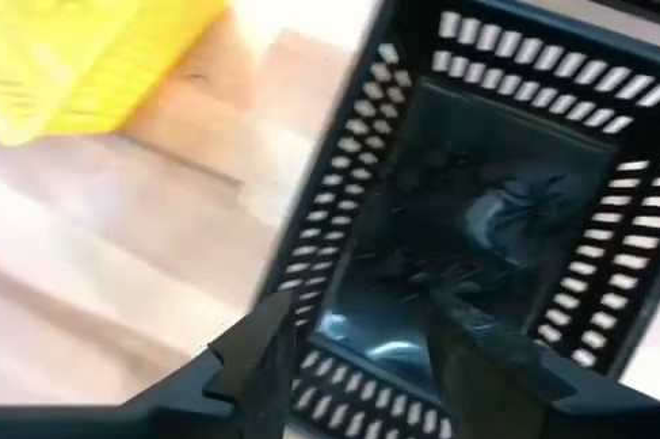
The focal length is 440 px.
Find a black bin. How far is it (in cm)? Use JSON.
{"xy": [531, 144], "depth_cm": 17.9}
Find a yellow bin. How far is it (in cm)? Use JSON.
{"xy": [53, 63], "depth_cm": 22.6}
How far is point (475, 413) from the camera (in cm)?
8.2
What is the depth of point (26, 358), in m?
0.241
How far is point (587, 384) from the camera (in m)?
0.065
